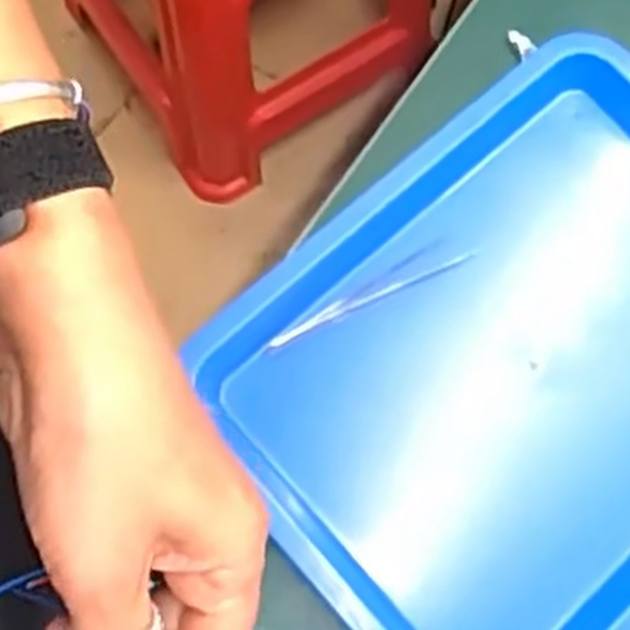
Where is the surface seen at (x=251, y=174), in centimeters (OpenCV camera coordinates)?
(-8.2, -18.2, 131.9)

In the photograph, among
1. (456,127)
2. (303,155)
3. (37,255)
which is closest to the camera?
(37,255)

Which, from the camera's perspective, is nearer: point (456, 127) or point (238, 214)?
point (456, 127)

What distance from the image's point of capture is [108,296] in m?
0.277

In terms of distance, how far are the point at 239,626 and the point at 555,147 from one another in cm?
38.0

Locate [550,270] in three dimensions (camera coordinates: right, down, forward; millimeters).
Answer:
(141, -26, 603)

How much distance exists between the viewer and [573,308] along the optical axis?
60.0 centimetres

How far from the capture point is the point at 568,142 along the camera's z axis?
594 millimetres

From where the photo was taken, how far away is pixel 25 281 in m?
0.274

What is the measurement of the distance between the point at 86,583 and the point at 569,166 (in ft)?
1.353

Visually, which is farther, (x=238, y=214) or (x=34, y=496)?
(x=238, y=214)

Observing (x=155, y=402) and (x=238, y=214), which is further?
(x=238, y=214)

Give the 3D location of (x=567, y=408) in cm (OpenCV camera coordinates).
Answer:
(14.8, 5.5, 59.6)

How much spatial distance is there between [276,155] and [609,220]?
0.799 m

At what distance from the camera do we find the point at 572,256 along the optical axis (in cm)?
60.1

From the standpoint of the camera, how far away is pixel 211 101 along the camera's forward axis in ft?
3.982

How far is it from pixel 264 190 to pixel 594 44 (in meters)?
0.826

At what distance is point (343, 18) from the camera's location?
143.2 centimetres

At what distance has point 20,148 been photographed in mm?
276

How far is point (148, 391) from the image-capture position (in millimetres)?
280

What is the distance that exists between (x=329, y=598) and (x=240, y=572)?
22.1 cm

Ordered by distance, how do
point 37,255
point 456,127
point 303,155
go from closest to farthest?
1. point 37,255
2. point 456,127
3. point 303,155

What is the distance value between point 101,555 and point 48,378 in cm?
4.8
